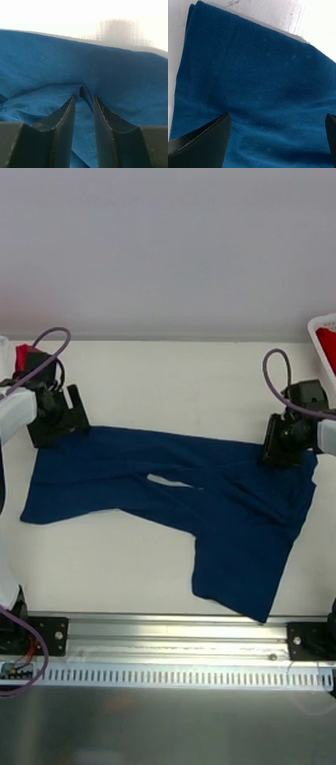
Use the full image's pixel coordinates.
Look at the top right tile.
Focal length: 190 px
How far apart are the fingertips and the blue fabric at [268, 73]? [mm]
The gap is 35 mm.

